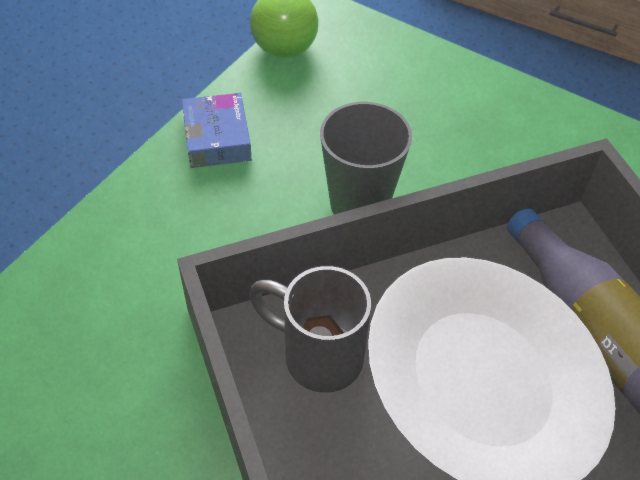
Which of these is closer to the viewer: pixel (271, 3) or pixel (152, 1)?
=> Pixel (271, 3)
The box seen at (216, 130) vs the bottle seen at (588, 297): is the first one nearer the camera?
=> No
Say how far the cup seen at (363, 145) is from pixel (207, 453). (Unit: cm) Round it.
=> 31cm
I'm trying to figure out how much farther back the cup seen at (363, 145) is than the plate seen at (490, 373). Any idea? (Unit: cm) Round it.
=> 15cm
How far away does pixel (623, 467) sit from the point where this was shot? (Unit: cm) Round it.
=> 62cm
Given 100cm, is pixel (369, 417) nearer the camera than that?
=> Yes
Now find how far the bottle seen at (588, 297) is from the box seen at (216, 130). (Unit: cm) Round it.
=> 38cm
